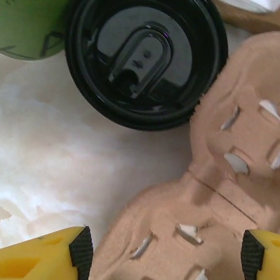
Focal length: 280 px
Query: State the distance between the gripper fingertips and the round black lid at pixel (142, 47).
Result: 4.5 in
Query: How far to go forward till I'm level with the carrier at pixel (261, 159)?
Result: 4.3 in
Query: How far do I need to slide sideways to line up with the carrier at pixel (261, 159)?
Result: right 2.7 in
